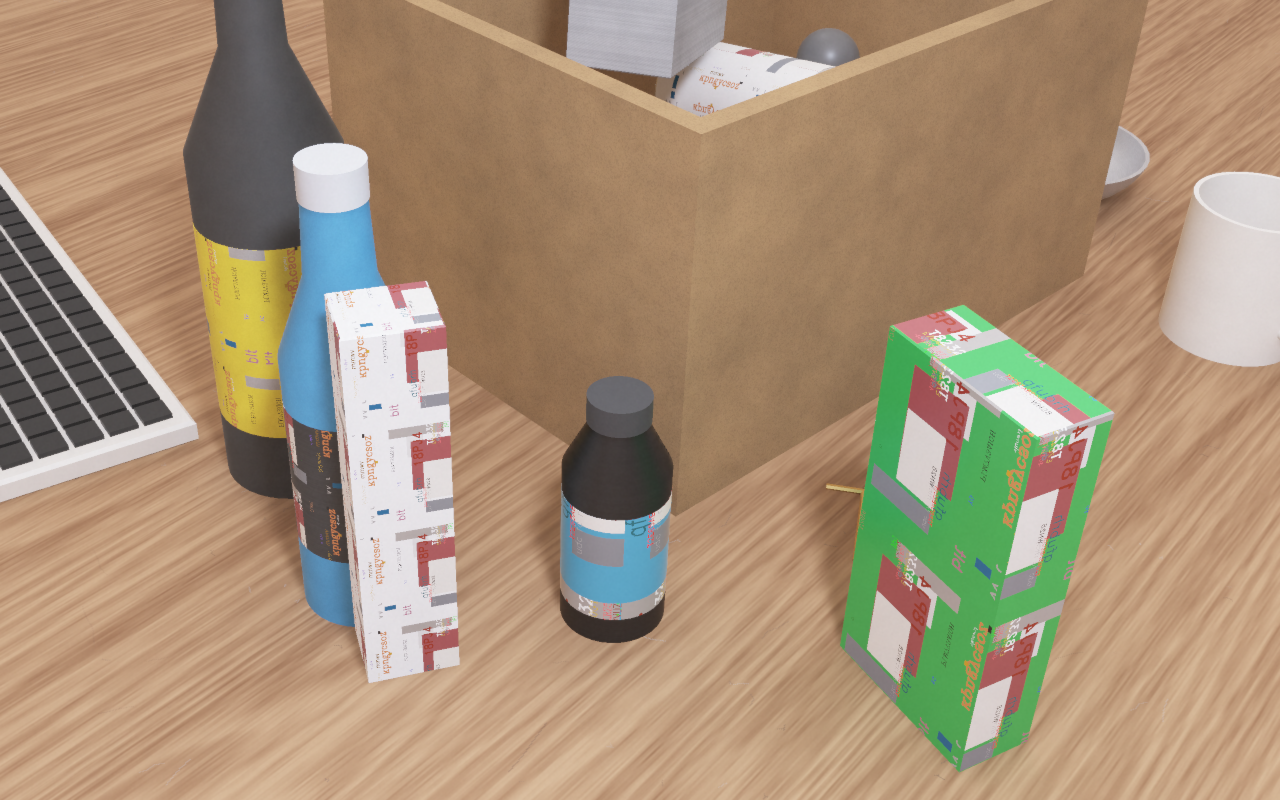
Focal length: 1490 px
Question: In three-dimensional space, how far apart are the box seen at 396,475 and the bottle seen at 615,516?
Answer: Approximately 10.4 centimeters.

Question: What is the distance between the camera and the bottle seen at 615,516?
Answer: Approximately 67.0 centimeters.

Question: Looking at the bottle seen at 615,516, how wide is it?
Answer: Approximately 5.0 centimeters.

